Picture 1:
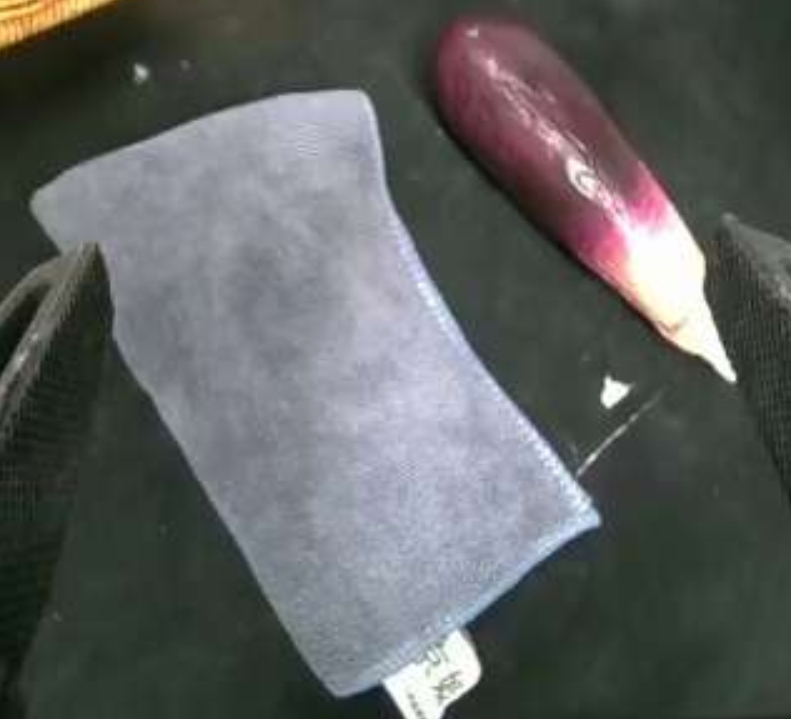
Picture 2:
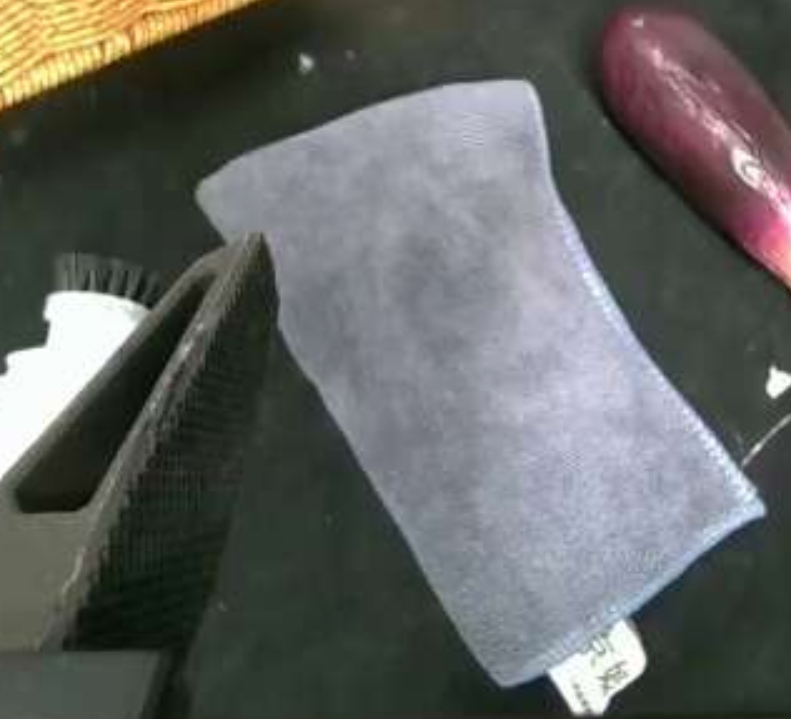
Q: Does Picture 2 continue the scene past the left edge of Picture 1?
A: yes
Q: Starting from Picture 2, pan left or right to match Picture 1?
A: right
